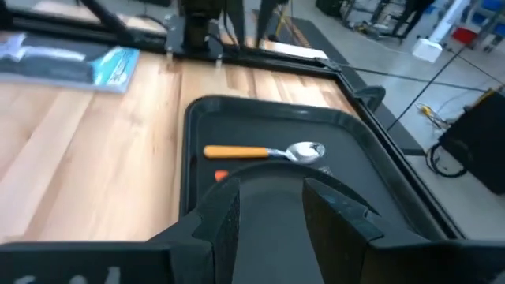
> how far ahead along the gripper direction is the spoon near (268, 152)
Reply in plain English.
About 28.1 centimeters.
